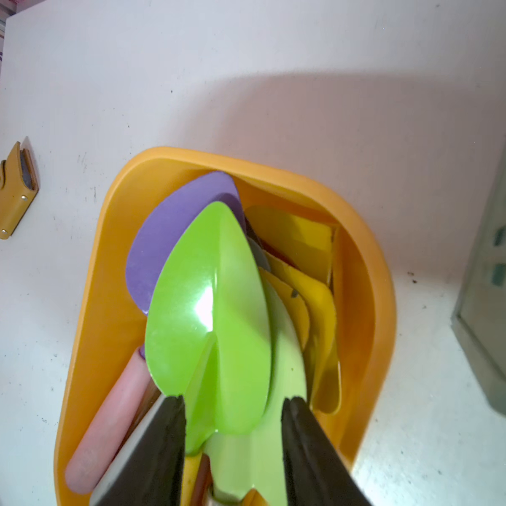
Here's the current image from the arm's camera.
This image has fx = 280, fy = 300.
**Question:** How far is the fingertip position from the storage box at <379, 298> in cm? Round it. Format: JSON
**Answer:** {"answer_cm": 6}

